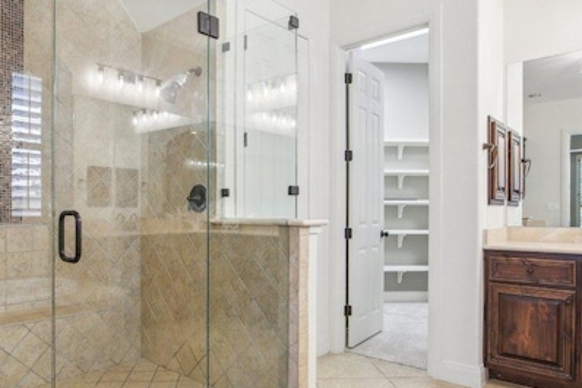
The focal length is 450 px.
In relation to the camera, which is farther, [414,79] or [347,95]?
[414,79]

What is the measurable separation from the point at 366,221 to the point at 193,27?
2.25 metres

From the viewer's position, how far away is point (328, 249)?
12.0 feet

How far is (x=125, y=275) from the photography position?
252 centimetres

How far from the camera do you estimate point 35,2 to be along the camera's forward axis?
2831 millimetres

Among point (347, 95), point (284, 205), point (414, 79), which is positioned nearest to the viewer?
point (284, 205)

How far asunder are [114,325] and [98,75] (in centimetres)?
151

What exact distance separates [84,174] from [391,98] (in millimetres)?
4448

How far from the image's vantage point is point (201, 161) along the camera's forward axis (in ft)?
8.10

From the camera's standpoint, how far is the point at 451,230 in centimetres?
317

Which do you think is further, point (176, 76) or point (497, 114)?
point (497, 114)

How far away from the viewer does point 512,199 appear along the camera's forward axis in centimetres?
346

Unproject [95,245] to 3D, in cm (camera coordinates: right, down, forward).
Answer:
(-108, 28, 237)

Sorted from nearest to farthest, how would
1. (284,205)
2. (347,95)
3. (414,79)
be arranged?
(284,205) < (347,95) < (414,79)

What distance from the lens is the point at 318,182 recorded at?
360cm

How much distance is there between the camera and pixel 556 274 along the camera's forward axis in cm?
288

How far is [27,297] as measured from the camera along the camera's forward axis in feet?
8.66

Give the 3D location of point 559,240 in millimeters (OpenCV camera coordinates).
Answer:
(1868, 340, 3352)

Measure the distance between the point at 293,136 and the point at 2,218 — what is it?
1.95 metres

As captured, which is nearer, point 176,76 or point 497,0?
point 176,76

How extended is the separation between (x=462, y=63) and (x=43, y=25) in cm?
279

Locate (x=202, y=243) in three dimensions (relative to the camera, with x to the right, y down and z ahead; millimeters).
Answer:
(-482, 269, 2357)

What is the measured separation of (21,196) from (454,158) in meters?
2.86
